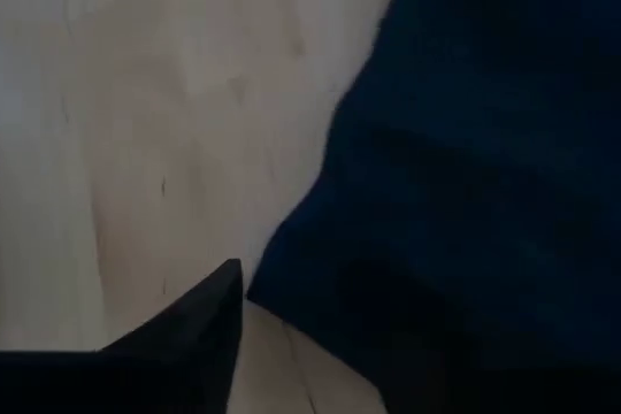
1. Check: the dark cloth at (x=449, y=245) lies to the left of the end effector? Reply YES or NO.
NO
